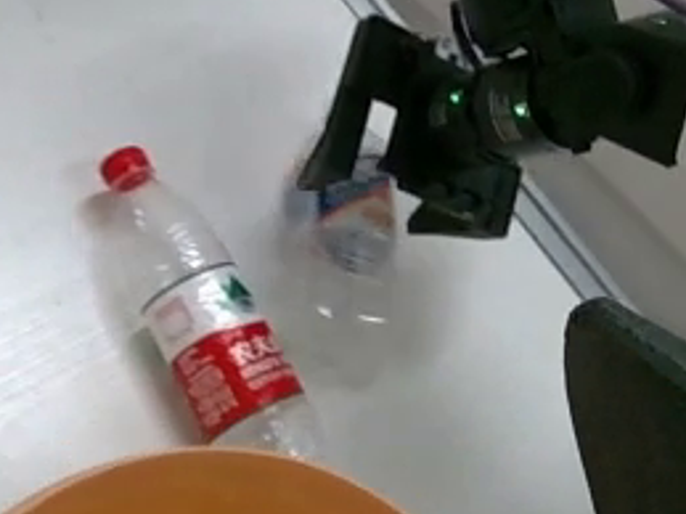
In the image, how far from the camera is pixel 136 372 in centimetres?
62.7

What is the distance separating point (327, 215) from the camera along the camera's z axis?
68.6 centimetres

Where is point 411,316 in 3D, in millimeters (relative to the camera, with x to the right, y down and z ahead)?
(48, 42, 744)

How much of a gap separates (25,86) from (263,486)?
0.41 m

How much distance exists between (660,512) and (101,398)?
52.5 cm

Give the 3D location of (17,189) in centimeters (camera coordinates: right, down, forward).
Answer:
(-20.8, -4.3, 64.9)

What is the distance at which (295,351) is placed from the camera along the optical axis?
0.68 m

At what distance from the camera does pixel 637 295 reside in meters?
0.87

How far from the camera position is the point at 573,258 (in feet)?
2.80

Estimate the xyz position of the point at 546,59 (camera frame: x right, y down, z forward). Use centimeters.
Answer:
(10.1, -9.8, 51.5)

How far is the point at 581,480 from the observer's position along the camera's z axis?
2.427 ft

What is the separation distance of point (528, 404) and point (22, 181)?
0.38m

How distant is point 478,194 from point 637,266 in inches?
11.36

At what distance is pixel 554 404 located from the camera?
30.02 inches

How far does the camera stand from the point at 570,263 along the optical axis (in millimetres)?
851

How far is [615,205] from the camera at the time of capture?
87.4cm

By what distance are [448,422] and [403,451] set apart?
0.04 metres
